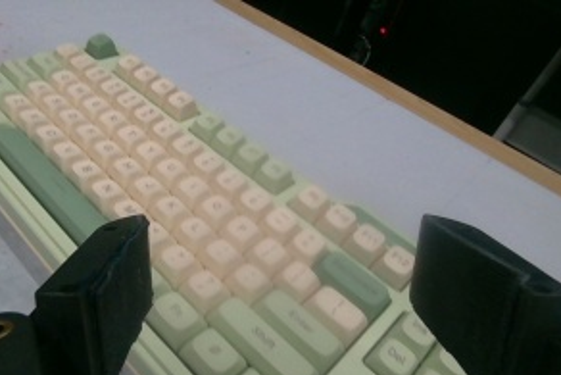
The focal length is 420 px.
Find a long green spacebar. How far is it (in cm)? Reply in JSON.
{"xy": [52, 189], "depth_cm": 20.8}
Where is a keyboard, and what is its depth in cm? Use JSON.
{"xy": [292, 366], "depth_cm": 16.5}
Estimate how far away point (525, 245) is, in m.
0.311
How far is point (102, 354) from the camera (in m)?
0.071
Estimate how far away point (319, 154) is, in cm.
33.7
